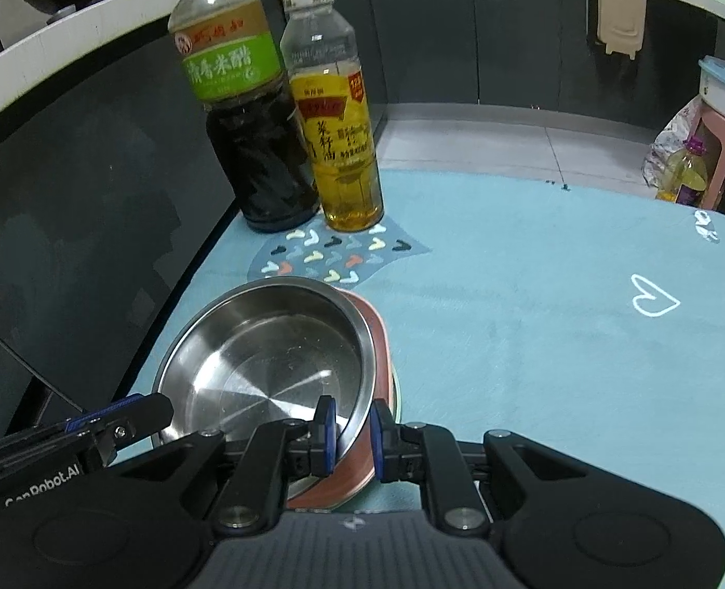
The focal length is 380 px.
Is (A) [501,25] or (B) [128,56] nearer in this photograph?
(B) [128,56]

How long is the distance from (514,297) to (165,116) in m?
0.442

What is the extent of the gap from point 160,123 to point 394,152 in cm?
112.9

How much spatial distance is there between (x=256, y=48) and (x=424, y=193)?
0.202m

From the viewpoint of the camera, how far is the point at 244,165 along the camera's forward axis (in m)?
0.303

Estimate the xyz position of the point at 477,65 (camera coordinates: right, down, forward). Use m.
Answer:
(0.455, -0.906, 1.287)

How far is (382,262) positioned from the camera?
1.012ft

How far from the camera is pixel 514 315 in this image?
0.256 m

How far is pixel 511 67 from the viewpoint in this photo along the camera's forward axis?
1.248 m

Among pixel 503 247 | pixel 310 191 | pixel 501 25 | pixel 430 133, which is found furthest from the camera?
pixel 430 133

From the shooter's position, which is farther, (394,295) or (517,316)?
(394,295)

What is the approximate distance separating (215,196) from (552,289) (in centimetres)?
46.9

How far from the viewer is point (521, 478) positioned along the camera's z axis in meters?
0.065

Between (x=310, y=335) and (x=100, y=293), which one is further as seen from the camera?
(x=100, y=293)

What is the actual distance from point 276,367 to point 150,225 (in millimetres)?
333

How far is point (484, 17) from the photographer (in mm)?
1118

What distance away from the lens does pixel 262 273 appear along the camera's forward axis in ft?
1.056

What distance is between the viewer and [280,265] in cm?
32.5

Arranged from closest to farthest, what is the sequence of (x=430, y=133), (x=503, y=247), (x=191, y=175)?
(x=503, y=247) → (x=191, y=175) → (x=430, y=133)

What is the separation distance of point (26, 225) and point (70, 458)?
0.905ft

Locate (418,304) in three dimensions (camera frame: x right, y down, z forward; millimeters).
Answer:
(40, 7, 275)

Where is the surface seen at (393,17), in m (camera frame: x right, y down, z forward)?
(0.129, -1.066, 1.206)

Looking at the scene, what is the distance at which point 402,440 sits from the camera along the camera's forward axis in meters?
0.100
